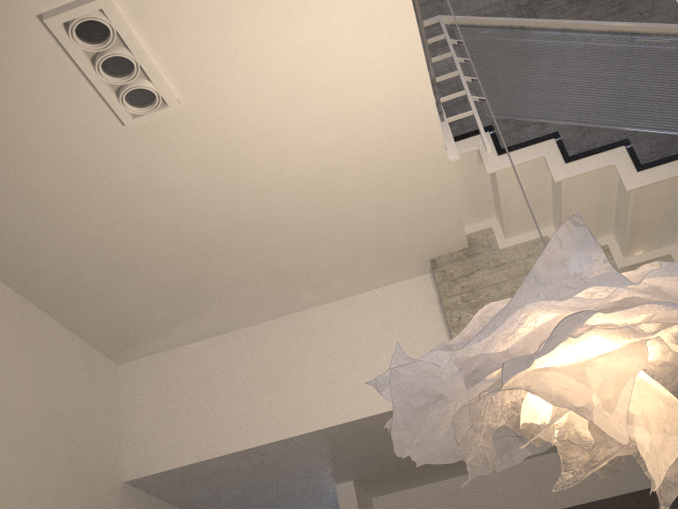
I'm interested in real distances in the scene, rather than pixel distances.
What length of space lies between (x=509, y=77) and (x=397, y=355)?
287 cm

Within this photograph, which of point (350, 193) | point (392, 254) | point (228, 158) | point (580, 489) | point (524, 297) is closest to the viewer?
point (524, 297)

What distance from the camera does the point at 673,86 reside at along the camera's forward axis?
13.0ft

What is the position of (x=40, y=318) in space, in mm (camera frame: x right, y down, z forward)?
(-1743, 372, 4483)

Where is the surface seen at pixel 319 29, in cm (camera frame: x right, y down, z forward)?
(-8, -90, 316)

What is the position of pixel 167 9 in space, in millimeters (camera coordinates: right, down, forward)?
(-644, -921, 2933)

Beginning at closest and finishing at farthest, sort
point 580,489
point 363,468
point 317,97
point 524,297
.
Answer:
point 524,297, point 317,97, point 363,468, point 580,489

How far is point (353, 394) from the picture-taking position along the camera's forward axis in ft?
15.6

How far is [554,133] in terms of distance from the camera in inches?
160

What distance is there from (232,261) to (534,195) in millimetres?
1753

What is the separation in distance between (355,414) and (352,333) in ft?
1.75

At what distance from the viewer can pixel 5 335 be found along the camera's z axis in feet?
13.4

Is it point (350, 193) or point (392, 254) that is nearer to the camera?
point (350, 193)

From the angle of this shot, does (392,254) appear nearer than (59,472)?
No

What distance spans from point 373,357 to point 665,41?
239 cm

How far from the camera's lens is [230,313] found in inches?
196

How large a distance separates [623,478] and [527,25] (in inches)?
138

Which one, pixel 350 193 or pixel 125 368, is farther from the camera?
pixel 125 368

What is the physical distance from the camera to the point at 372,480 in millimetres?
5860

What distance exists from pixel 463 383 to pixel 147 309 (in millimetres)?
3301

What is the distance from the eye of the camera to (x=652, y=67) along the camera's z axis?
13.3 ft

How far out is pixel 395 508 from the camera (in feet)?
20.4

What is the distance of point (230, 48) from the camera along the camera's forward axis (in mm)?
3153
